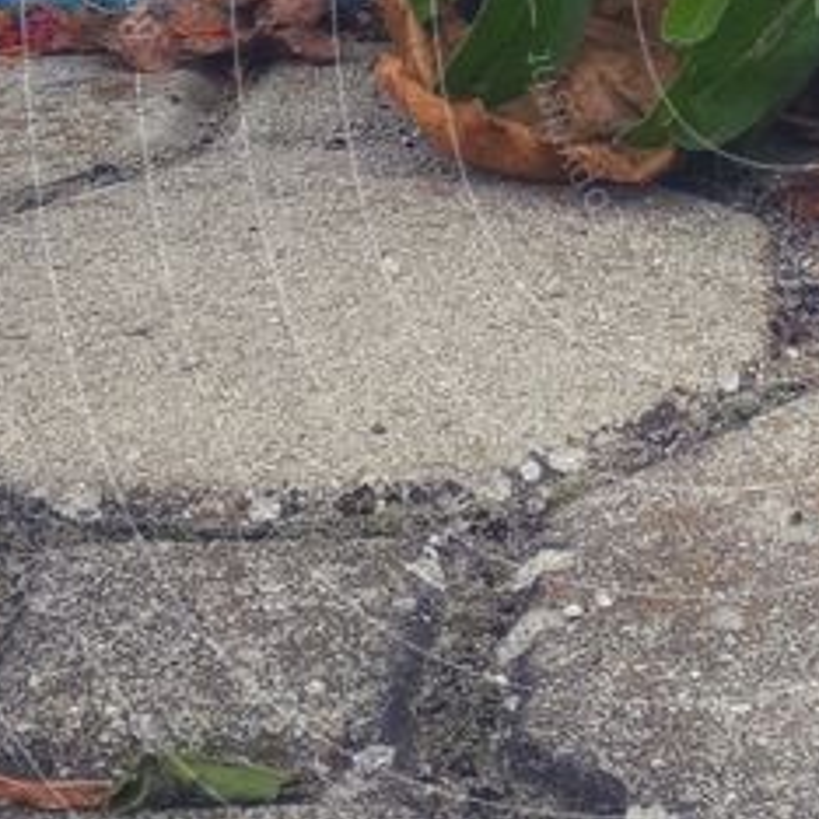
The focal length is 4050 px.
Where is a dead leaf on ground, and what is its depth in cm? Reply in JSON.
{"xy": [554, 106], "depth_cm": 93.8}
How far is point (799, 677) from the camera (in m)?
0.733
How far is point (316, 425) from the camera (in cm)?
82.2
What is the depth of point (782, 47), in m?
0.916
